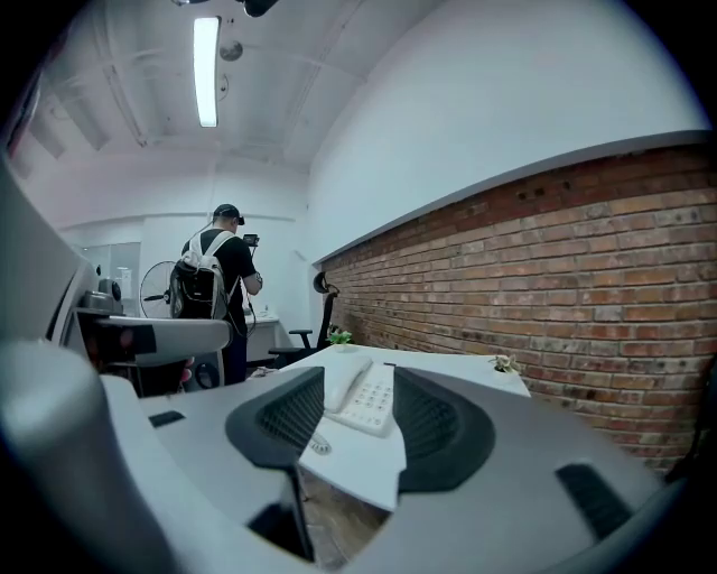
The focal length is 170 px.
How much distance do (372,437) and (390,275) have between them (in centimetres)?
99.8

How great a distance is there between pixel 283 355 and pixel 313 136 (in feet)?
8.60

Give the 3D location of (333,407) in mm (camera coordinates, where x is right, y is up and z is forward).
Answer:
(-52, -266, 319)

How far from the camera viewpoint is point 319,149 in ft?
6.70

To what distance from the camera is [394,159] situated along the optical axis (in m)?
0.86

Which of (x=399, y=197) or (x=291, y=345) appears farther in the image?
(x=291, y=345)

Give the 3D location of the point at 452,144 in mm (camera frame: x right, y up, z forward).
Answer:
(418, 624, 559)

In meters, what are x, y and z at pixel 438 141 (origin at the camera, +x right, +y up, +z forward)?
(0.384, 0.678, 0.610)

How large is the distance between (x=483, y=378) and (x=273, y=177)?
3114 mm

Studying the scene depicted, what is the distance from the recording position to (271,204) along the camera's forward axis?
2.19 m

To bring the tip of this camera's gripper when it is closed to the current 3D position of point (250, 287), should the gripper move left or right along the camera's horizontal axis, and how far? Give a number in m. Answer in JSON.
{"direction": "left", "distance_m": 0.663}

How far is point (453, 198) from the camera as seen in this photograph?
65.4cm

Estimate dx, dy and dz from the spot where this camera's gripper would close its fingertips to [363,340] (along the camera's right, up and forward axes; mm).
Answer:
(62, -446, 1377)

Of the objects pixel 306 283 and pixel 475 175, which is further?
pixel 306 283

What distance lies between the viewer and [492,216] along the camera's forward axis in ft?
1.91

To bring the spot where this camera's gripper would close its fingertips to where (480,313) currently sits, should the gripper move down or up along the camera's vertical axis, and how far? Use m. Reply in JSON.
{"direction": "down", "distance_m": 0.073}

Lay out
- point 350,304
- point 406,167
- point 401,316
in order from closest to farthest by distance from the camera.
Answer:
1. point 406,167
2. point 401,316
3. point 350,304

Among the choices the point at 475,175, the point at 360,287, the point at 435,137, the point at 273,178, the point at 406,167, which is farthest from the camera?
the point at 273,178

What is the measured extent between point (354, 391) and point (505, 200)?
2.902 feet

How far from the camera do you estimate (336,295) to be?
1.36 m

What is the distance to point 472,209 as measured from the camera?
655 mm

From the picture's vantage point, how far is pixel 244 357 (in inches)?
38.37

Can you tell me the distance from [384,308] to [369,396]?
2.943 ft

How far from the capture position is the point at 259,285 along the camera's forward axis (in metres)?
0.99

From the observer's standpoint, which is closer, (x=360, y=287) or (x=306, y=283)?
(x=360, y=287)

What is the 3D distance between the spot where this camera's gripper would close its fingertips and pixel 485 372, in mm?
562

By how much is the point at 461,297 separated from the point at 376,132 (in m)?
1.24
